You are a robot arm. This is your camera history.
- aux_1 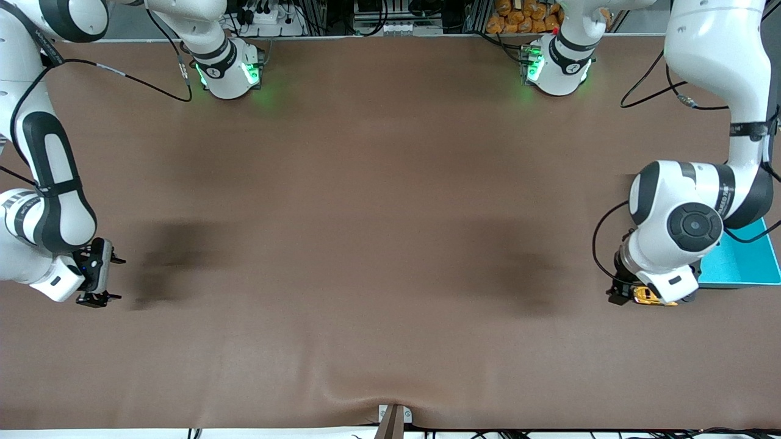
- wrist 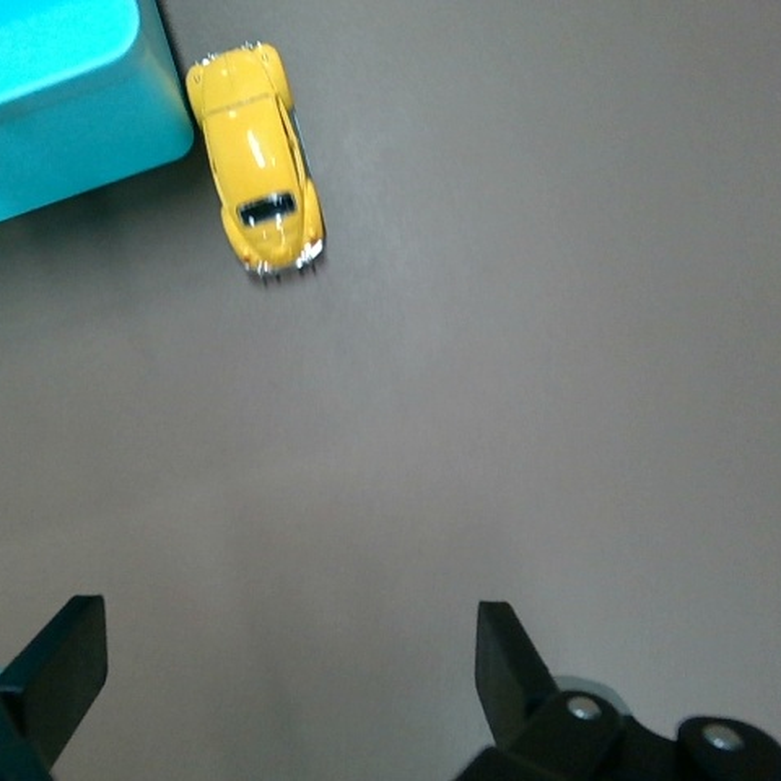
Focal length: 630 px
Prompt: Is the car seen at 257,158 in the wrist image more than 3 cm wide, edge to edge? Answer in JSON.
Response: {"answer": true}

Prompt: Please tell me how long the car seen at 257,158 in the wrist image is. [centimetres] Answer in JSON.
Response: {"answer_cm": 10.6}

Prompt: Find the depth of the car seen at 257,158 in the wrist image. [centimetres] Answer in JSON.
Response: {"answer_cm": 28.4}

